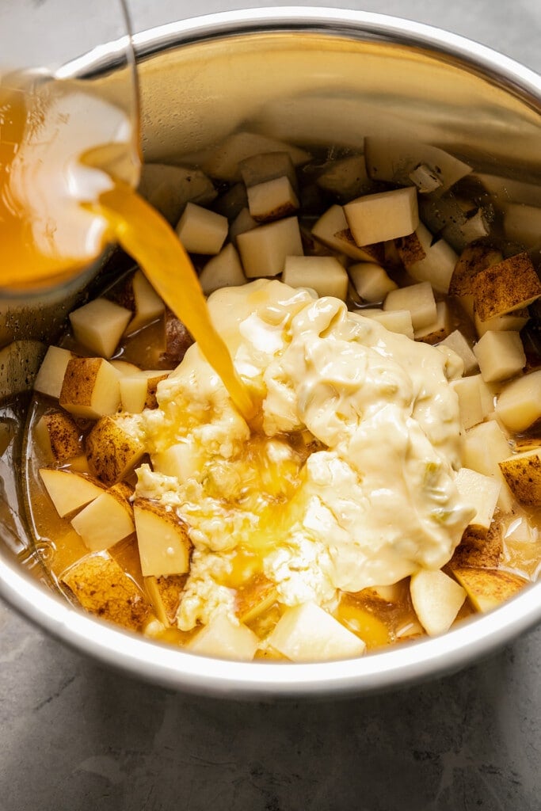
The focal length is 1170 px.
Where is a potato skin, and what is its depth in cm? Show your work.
Pixel: (112, 450)
Endpoints: (107, 416), (116, 482)
Span in the image = sqrt((116 - 107)^2 + (482 - 416)^2) = 67 px
True span: about 2.6 cm
Distance from the camera = focal length * true span / span in the image = 1170 * 2.6 / 67 = 45.4 cm
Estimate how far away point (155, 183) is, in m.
0.50
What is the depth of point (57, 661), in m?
0.45
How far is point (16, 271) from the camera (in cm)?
38.4
